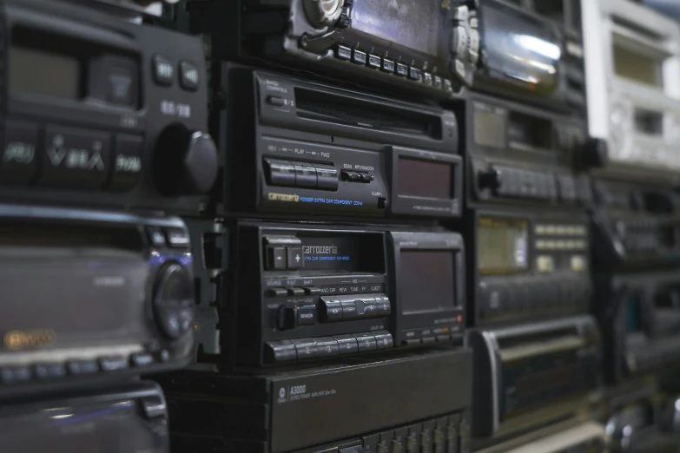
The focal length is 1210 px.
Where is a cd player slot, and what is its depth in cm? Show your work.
Pixel: (364, 114)
Edge pixels: (296, 101), (440, 129)
Apparent size = sqrt((440 - 296)^2 + (129 - 101)^2) = 147 px
Real size: about 11.7 cm
Distance = focal length * real size / apparent size = 1210 * 11.7 / 147 = 96.3 cm
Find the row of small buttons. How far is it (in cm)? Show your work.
Pixel: (326, 346)
Edge pixels: (266, 352), (392, 339)
Apparent size = sqrt((392 - 266)^2 + (352 - 339)^2) = 127 px
Real size: about 9.2 cm
Distance = focal length * real size / apparent size = 1210 * 9.2 / 127 = 87.7 cm
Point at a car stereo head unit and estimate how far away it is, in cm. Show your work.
Pixel: (337, 292)
Edge pixels: (217, 298), (462, 282)
Apparent size = sqrt((462 - 217)^2 + (298 - 282)^2) = 246 px
Real size: about 18.4 cm
Distance = focal length * real size / apparent size = 1210 * 18.4 / 246 = 90.5 cm
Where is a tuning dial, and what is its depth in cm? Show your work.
Pixel: (174, 300)
Edge pixels: (173, 261), (174, 338)
Apparent size = sqrt((174 - 173)^2 + (338 - 261)^2) = 77 px
Real size: about 4.7 cm
Distance = focal length * real size / apparent size = 1210 * 4.7 / 77 = 73.9 cm
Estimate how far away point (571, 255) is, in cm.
129.6
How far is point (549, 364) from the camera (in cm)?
120.5
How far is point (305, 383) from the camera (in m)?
0.86
